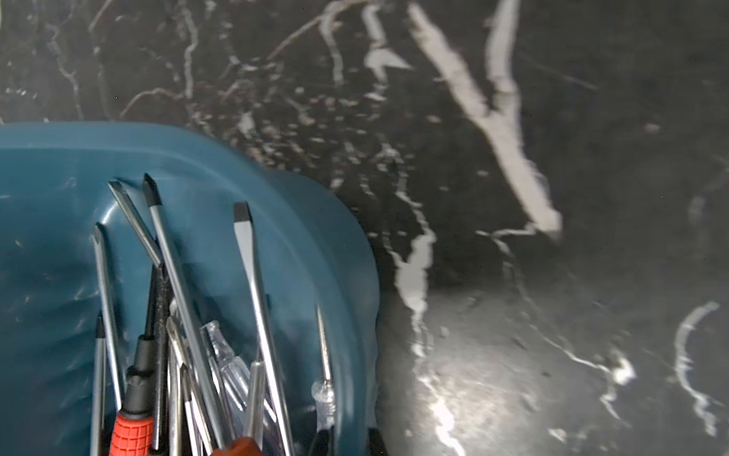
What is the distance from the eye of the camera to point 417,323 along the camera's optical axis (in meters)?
0.130

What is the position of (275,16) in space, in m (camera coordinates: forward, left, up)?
(0.128, 0.032, 0.070)

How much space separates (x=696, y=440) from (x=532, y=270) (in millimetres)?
70

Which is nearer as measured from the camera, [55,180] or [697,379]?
[697,379]

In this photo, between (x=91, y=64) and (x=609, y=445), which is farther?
(x=91, y=64)

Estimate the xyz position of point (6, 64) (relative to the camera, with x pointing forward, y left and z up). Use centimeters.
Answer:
(17.1, 17.7, 7.5)

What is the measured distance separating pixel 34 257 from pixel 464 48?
0.180 metres

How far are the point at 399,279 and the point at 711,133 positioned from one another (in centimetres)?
9.6

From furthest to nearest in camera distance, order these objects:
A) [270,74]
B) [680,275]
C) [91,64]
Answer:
1. [91,64]
2. [270,74]
3. [680,275]

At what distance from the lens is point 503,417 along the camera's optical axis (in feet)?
0.416

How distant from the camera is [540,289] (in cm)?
11.7

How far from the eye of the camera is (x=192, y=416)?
136 millimetres

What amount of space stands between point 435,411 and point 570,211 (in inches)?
3.25

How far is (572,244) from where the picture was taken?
112 mm

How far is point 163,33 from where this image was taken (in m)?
0.142

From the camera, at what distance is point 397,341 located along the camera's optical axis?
134mm

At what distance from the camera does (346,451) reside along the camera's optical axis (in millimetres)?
73

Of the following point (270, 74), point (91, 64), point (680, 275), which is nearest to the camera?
point (680, 275)

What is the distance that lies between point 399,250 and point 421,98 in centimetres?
4.9

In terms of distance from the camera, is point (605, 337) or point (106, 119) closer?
point (605, 337)

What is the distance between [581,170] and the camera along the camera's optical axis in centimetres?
10.9

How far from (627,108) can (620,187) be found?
0.068ft

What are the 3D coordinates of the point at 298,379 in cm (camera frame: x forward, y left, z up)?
(13.6, 2.6, -5.6)
